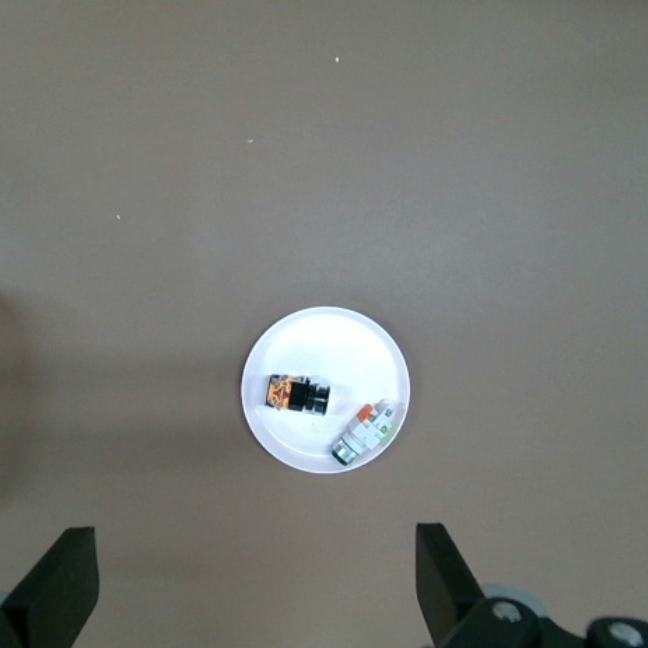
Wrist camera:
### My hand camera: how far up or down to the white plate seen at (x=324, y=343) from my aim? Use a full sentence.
From the hand camera's perspective, the white plate seen at (x=324, y=343) is offset from the gripper centerline by 3 mm up.

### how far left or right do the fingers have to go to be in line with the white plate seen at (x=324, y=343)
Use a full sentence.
The sideways correction needed to align the end effector with the white plate seen at (x=324, y=343) is 51 mm right.

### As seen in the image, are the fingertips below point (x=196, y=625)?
No.

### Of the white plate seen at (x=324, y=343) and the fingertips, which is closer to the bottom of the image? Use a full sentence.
The fingertips are nearer the bottom of the image than the white plate seen at (x=324, y=343).

